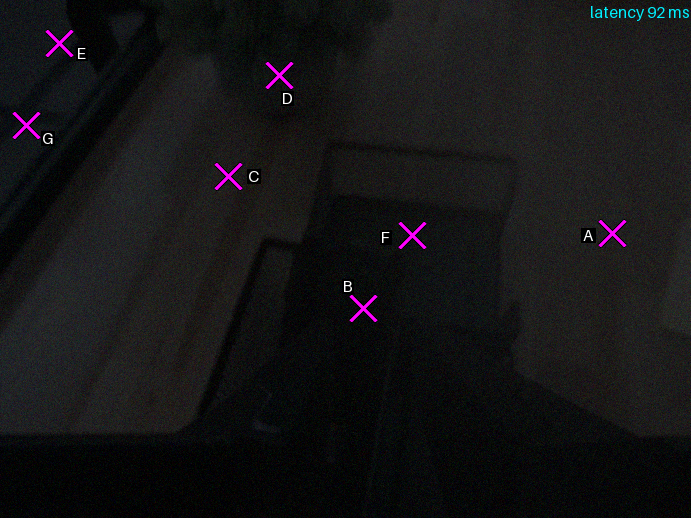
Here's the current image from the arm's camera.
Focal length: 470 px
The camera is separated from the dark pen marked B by 15.9cm.
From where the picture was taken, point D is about 28.8cm away.
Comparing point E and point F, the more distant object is point E.
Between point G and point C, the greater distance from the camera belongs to point G.
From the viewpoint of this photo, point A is 27.8cm away.
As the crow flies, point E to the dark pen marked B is 243.9cm.
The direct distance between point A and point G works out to 204.0cm.
